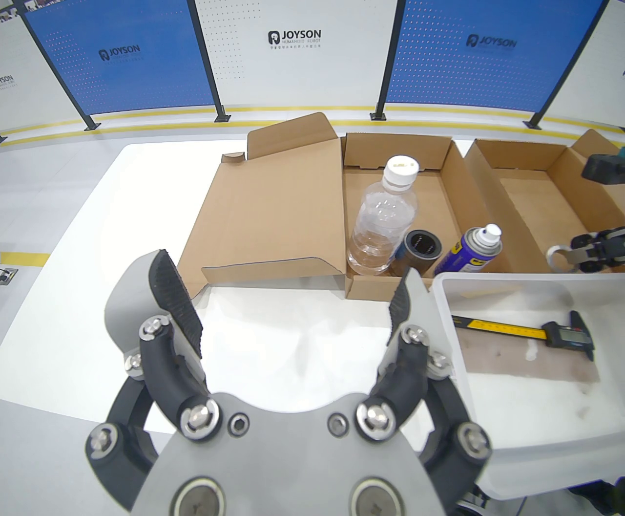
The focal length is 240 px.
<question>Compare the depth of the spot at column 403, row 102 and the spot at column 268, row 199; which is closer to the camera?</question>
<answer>spot at column 268, row 199</answer>
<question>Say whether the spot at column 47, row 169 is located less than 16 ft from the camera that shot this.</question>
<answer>yes</answer>
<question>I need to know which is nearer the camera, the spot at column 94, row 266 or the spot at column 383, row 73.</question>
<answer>spot at column 94, row 266</answer>
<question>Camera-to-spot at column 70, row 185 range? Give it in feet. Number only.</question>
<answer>5.9</answer>
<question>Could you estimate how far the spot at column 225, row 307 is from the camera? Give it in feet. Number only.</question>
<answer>1.1</answer>
